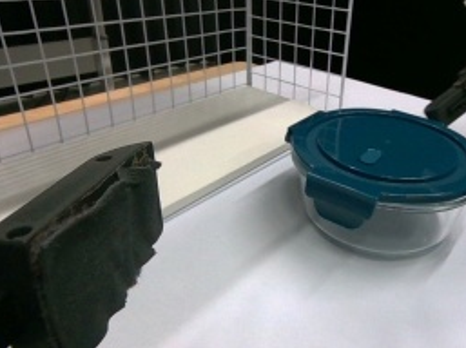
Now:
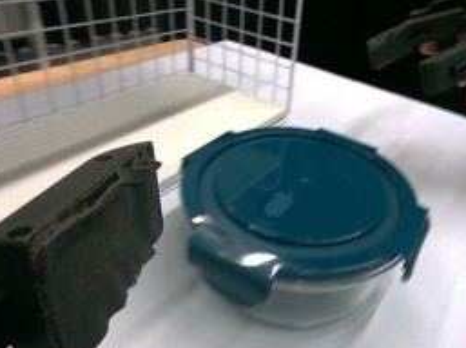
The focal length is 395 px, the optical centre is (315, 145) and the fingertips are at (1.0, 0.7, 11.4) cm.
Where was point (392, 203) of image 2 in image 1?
[462, 158]
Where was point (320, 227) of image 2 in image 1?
[405, 170]
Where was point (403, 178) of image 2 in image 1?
out of view
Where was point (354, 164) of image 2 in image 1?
[427, 132]
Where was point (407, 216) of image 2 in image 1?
out of view
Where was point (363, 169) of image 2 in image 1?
[435, 136]
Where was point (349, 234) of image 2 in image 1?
[429, 175]
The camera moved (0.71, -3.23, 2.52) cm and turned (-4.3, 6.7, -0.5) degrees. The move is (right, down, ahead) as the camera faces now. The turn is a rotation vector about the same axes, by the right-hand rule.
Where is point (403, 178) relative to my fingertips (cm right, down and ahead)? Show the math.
Match in image 1: out of view, so can't triangulate
Depth ~ 26.9 cm
Right of the camera = (x - centre x) * depth / focal length = (403 - 315) * 26.9 / 395 = 6.0 cm
Down from the camera = (y - centre y) * depth / focal length = (178 - 145) * 26.9 / 395 = 2.2 cm
From the fingertips = (right, down, depth) - fingertips = (6.0, 2.2, 26.9) - (1.0, 0.7, 11.4) = (5.0, 1.5, 15.5) cm
Between the fingers? no
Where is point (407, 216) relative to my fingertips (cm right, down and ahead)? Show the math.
Match in image 1: out of view, so can't triangulate
Depth ~ 23.5 cm
Right of the camera = (x - centre x) * depth / focal length = (407 - 315) * 23.5 / 395 = 5.5 cm
Down from the camera = (y - centre y) * depth / focal length = (216 - 145) * 23.5 / 395 = 4.2 cm
From the fingertips = (right, down, depth) - fingertips = (5.5, 4.2, 23.5) - (1.0, 0.7, 11.4) = (4.5, 3.5, 12.1) cm
Between the fingers? no
